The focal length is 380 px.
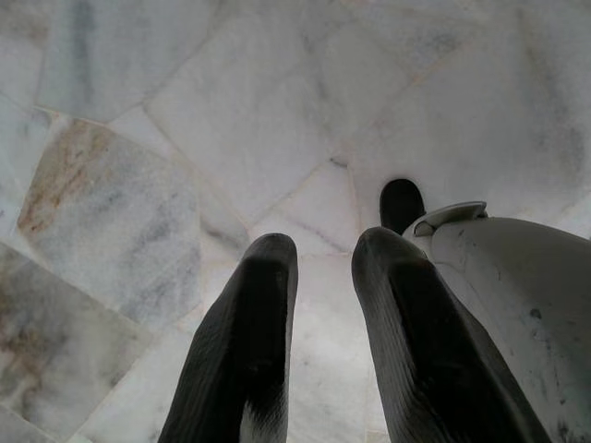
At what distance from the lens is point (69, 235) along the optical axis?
762 mm

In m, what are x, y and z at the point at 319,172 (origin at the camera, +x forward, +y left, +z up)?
(0.657, -0.036, 0.084)

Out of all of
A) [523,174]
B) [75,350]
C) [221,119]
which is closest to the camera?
[523,174]

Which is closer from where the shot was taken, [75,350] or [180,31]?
[180,31]

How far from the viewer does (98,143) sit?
0.735m

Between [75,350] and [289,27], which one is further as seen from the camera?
[75,350]

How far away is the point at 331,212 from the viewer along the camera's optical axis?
0.658 metres

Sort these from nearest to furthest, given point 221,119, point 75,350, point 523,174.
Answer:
point 523,174 < point 221,119 < point 75,350

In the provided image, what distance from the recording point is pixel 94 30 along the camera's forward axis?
28.55 inches

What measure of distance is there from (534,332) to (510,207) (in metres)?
0.559

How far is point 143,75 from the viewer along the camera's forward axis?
707 mm

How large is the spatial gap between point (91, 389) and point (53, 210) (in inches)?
14.80

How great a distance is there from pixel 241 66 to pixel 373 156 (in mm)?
283

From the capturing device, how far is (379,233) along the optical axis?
0.316ft

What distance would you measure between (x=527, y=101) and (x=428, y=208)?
0.228m

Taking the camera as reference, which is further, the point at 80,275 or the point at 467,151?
the point at 80,275

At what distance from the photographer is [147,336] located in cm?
74.1

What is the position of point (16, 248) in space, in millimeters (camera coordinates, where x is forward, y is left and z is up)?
(790, 593, -60)

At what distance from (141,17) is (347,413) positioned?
824mm

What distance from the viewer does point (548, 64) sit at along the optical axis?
1.954 ft

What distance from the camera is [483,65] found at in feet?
1.997

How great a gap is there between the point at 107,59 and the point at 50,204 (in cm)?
31.3

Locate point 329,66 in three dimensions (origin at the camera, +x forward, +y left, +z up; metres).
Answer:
(0.646, -0.053, 0.263)
